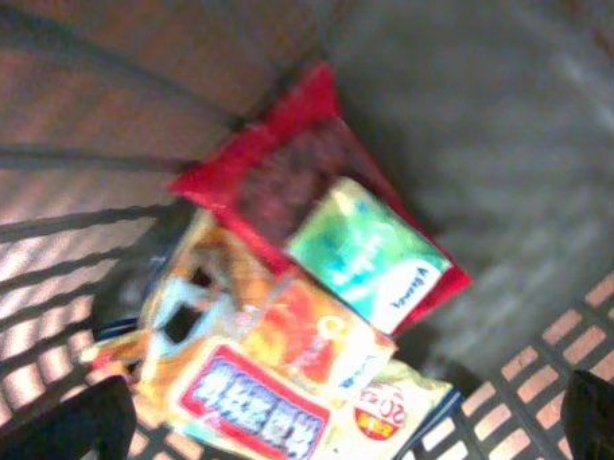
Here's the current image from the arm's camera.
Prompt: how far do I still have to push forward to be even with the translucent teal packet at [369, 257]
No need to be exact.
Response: approximately 0.13 m

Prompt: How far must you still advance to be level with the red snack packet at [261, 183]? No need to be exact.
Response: approximately 0.16 m

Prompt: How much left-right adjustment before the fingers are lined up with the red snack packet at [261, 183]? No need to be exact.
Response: left 0.05 m

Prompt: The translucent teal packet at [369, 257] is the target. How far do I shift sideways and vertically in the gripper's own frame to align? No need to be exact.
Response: right 0.01 m, down 0.04 m

